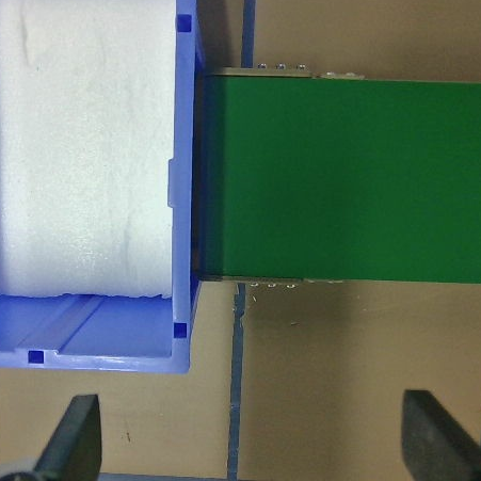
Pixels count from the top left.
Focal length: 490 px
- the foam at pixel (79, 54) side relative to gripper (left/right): Left.
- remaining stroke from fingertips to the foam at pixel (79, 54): 255 millimeters.
